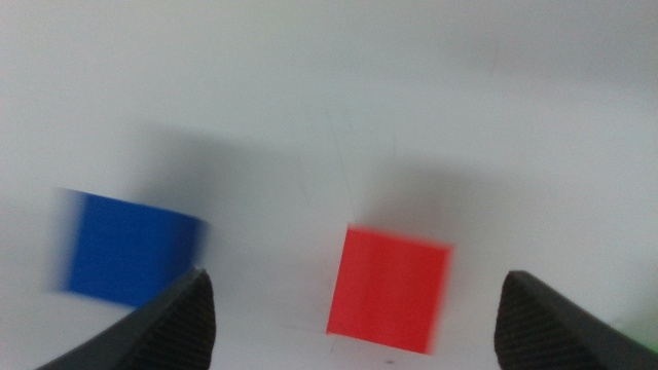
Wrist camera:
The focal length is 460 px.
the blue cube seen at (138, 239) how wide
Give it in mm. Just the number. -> 56
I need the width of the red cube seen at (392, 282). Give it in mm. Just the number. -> 47
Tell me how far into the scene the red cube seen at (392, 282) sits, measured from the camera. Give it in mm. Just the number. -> 207
